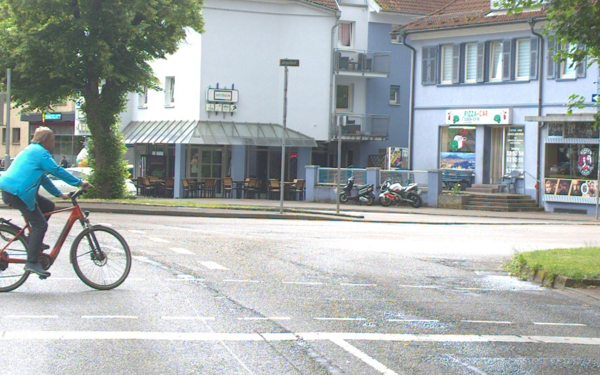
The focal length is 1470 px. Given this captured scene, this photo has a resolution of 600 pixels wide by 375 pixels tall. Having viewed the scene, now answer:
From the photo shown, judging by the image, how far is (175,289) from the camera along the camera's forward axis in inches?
649

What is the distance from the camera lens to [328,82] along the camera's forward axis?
216ft

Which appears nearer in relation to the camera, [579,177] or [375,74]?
[579,177]

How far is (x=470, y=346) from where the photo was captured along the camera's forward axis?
12.2m

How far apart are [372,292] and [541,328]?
375 cm

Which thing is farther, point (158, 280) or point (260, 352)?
point (158, 280)

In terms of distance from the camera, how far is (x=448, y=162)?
201ft

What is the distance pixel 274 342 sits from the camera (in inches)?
472

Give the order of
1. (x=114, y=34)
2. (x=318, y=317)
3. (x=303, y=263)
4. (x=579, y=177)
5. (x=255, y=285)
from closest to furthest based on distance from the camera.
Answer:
(x=318, y=317) < (x=255, y=285) < (x=303, y=263) < (x=114, y=34) < (x=579, y=177)

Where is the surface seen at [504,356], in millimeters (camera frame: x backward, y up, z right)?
(-11534, -1312, 1600)

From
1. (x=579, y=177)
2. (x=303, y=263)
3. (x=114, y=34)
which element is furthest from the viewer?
(x=579, y=177)

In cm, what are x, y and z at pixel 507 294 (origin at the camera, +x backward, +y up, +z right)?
(-1766, -128, 248)

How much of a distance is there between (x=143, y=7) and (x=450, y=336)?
3492 centimetres

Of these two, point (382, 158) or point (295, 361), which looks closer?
point (295, 361)

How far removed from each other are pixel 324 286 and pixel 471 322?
383cm

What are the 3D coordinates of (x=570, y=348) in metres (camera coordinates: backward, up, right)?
(-12.35, -1.34, 2.27)

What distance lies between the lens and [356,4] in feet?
221

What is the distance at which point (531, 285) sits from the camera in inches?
747

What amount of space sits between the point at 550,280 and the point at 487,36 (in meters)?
40.8

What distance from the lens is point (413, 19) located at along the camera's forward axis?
6885 cm

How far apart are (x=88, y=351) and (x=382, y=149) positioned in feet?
188

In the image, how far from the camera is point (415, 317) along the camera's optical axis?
1438 cm

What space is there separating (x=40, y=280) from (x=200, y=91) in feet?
162
